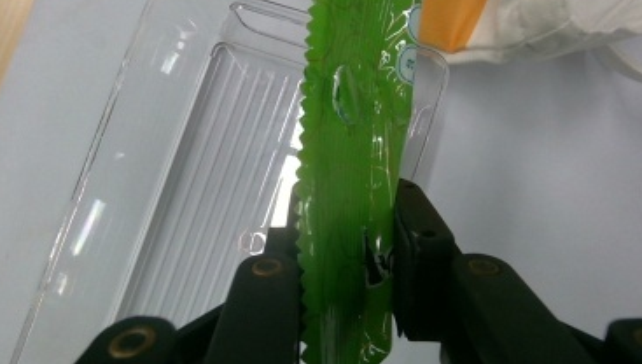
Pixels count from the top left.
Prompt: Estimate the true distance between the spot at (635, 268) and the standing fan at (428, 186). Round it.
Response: This image doesn't seem to have a standing fan in it.

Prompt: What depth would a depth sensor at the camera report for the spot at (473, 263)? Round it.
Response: 0.07 meters.

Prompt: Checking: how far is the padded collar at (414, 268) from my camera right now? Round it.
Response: I can't tell, because I don't see any padded collar.

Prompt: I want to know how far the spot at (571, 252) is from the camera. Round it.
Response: 0.24 meters, roughly.

